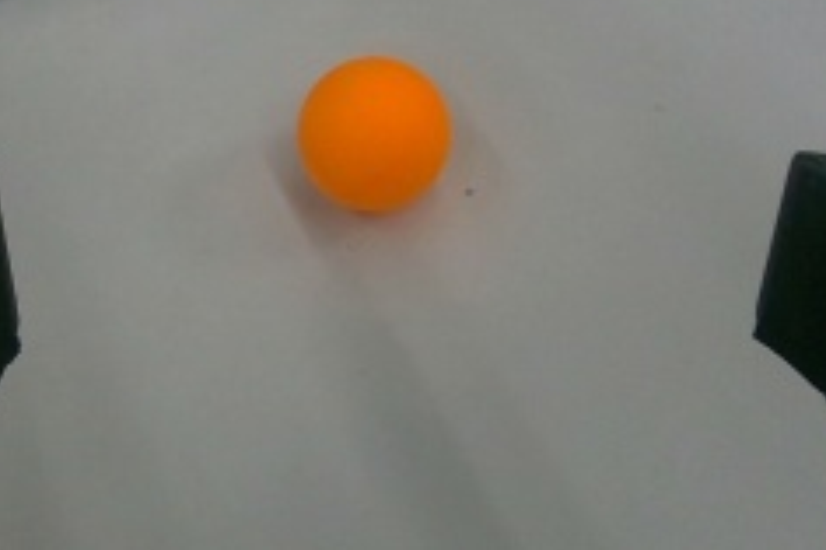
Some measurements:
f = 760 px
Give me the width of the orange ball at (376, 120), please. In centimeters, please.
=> 3.8
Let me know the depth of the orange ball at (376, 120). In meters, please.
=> 0.187
